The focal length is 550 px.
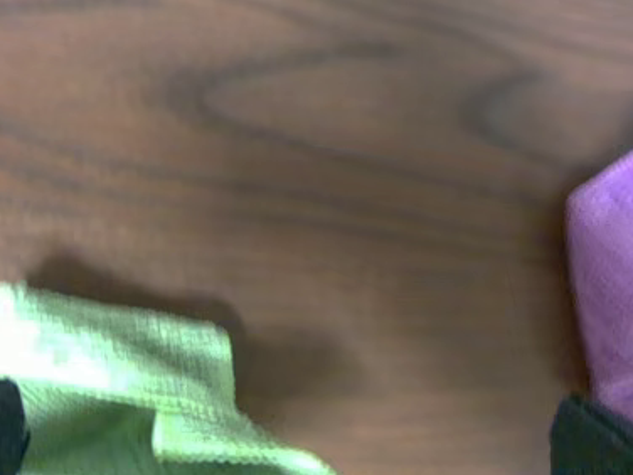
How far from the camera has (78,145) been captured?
0.21 m

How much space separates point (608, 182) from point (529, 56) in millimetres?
75

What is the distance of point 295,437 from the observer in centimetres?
20.9

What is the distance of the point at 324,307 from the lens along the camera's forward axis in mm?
222

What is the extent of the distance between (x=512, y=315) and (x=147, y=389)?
158 millimetres

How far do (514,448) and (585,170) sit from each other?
0.438 ft

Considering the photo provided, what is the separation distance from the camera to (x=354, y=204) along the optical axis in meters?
0.23

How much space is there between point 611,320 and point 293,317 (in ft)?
0.44

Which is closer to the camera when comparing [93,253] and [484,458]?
[93,253]

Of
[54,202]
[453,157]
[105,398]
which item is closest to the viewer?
[105,398]

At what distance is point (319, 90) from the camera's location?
0.24m

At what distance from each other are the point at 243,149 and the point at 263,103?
23 mm

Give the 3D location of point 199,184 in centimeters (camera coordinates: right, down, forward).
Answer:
(-4.7, -2.1, 21.8)

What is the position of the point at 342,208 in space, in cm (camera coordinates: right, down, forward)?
(1.1, -1.3, 23.2)

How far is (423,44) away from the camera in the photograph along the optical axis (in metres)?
0.26

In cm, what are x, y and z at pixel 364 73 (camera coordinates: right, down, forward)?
(2.1, -7.4, 24.7)

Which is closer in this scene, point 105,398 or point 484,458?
point 105,398

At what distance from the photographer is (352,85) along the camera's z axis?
9.62 inches

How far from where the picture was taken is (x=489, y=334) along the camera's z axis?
0.783 ft

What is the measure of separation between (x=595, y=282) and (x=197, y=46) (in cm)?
19.7

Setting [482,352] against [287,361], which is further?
[482,352]

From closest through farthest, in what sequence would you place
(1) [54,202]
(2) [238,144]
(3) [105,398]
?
(3) [105,398]
(1) [54,202]
(2) [238,144]

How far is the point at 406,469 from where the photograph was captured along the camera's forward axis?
0.716 feet
